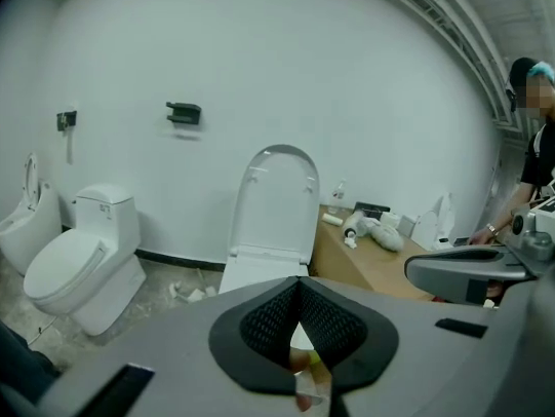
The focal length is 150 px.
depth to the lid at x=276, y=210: 27.4 inches.
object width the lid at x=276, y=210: 14.3 inches.
